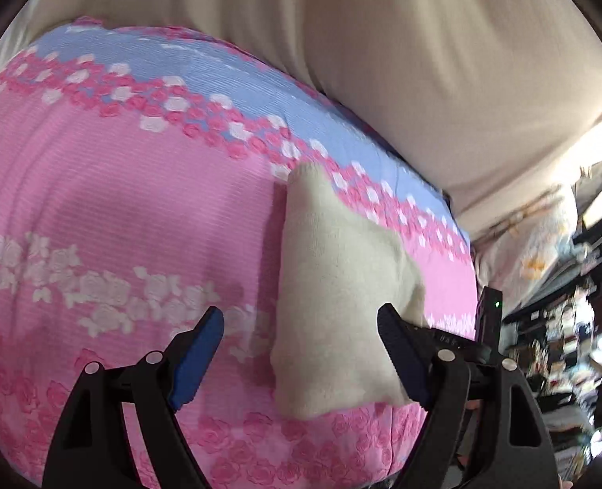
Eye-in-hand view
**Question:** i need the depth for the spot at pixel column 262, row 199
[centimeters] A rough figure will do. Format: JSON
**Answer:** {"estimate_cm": 29}

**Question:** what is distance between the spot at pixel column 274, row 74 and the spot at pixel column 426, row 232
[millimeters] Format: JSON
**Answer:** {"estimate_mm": 502}

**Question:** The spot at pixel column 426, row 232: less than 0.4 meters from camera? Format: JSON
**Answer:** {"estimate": false}

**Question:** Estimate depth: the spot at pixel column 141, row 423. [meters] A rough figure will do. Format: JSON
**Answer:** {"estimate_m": 0.04}

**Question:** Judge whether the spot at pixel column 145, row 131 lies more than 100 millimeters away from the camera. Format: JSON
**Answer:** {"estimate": true}

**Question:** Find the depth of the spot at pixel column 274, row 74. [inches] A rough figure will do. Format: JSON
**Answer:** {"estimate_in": 17}

